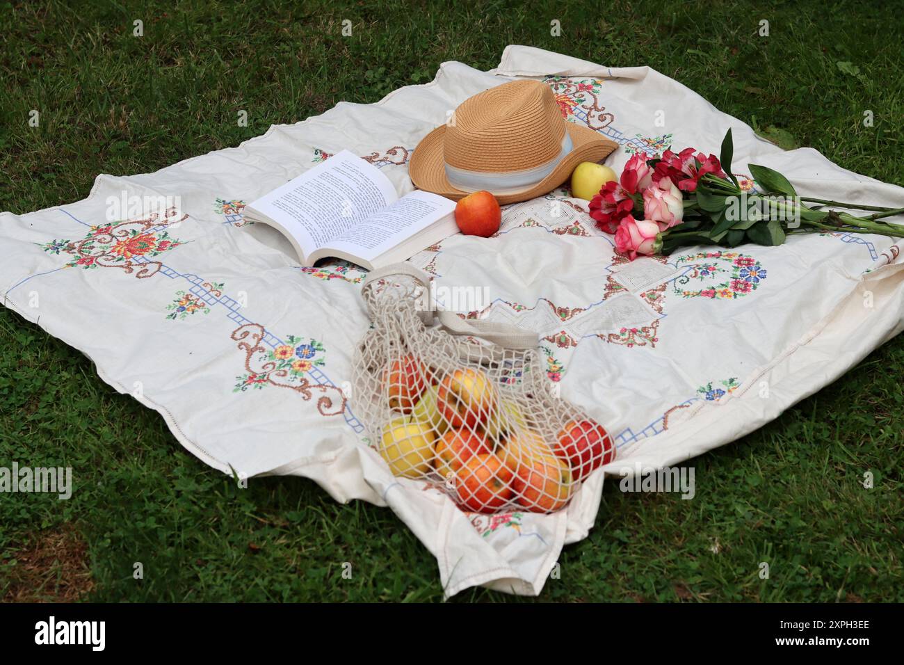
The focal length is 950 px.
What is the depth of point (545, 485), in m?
2.277
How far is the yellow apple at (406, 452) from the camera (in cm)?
234.0
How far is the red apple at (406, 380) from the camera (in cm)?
244.3
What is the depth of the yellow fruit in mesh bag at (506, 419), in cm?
234.8
